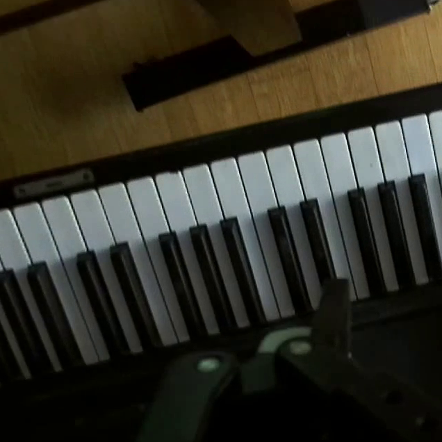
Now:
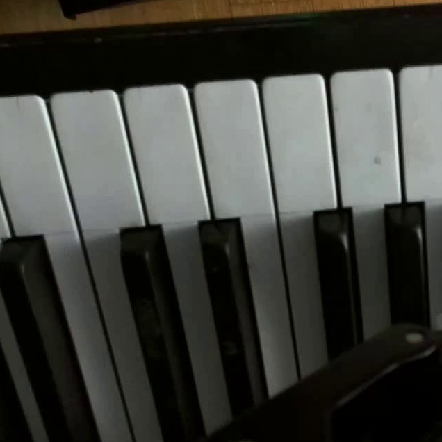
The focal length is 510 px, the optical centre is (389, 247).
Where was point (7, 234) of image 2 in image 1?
[222, 217]
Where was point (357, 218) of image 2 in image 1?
[366, 191]
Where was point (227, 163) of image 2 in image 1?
[309, 175]
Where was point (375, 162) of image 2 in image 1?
[370, 166]
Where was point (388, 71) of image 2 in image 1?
[370, 128]
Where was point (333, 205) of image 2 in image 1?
[355, 187]
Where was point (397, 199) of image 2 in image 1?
[382, 181]
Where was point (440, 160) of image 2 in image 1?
[398, 161]
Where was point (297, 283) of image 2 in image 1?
[343, 223]
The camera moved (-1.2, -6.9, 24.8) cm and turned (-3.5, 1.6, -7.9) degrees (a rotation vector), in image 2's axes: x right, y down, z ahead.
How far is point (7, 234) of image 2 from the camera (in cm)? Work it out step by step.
In image 1: (222, 217)
Lens distortion: small
With the camera's turn undone = (222, 217) rotated by (3.5, -1.6, 7.9) degrees = (213, 161)
Shift in x = 213 - 7 = 206 px
Pixels from centre = 213 - 389 = -176 px
Depth = (focal length · move right - pixels from centre · move ahead) / shift = (510 · (-1.2) - (-176) · 24.8) / 206 = (-612 - (-4364.8)) / 206 = 3752.8 / 206 = 18.2 cm
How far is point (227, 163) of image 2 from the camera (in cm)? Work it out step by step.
In image 1: (309, 175)
Lens distortion: small
With the camera's turn undone = (309, 175) rotated by (3.5, -1.6, 7.9) degrees = (306, 131)
Shift in x = 306 - 227 = 79 px
Pixels from centre = 306 - 389 = -83 px
Depth = (focal length · move right - pixels from centre · move ahead) / shift = (510 · (-1.2) - (-83) · 24.8) / 79 = (-612 - (-2058.4)) / 79 = 1446.4 / 79 = 18.3 cm
